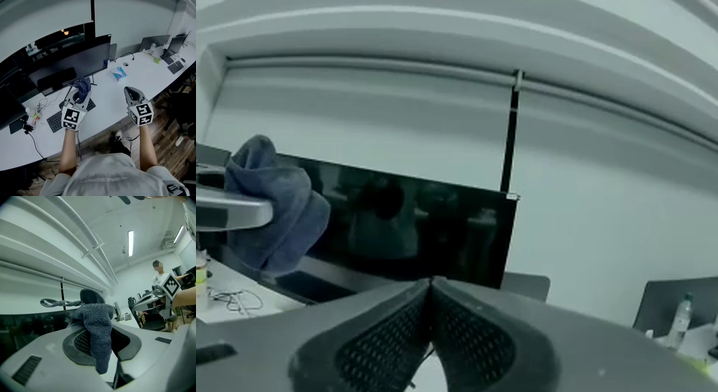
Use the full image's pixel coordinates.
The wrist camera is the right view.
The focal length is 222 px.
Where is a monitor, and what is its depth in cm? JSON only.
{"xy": [405, 223], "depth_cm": 46.5}
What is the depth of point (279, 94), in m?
1.005
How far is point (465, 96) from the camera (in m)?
0.950
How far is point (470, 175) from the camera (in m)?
0.900
